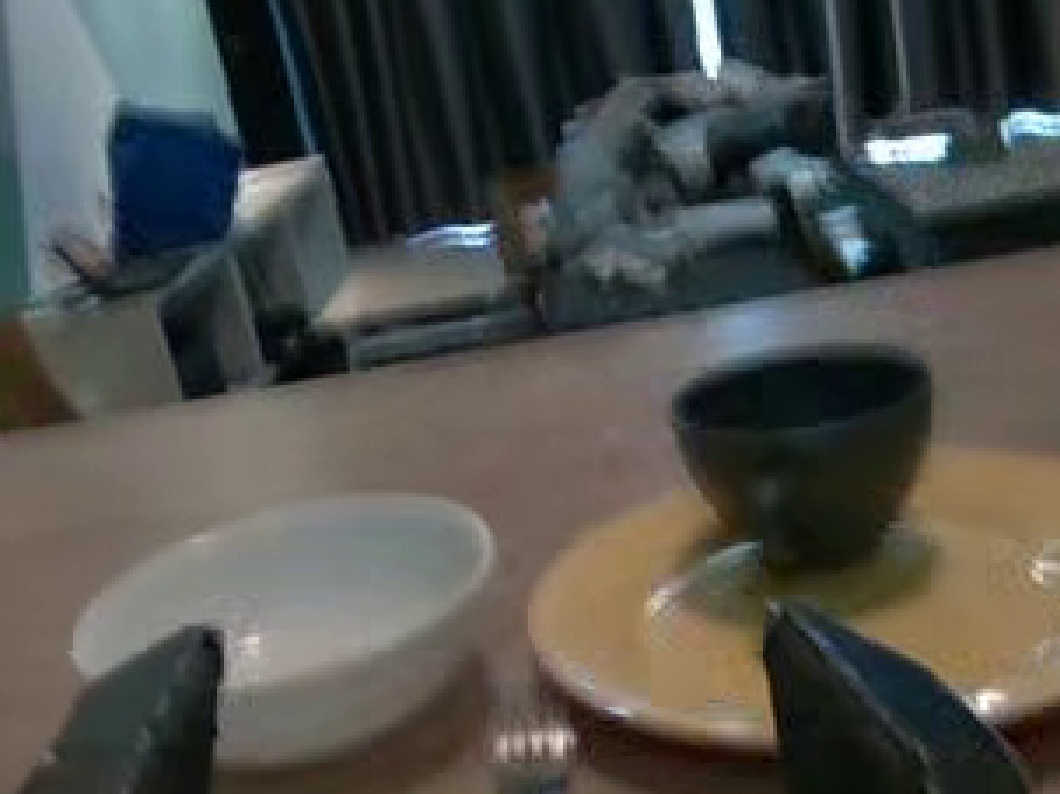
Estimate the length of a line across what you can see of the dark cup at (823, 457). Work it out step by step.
Actual size ≈ 8.1 cm
Edge pixels: (690, 467), (920, 450)
Size in the image = √((920 − 690)² + (467 − 450)²) = 231 px
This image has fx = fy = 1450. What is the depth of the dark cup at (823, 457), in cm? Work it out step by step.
Distance from the camera = focal length × actual size / size in the image = 1450 × 8.1 / 231 = 50.8 cm
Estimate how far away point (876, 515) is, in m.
0.53
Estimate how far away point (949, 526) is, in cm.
55.7
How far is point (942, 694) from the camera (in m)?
0.10
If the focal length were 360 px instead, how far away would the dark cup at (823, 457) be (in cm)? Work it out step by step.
Distance from the camera = focal length × actual size / size in the image = 360 × 8.1 / 231 = 12.6 cm
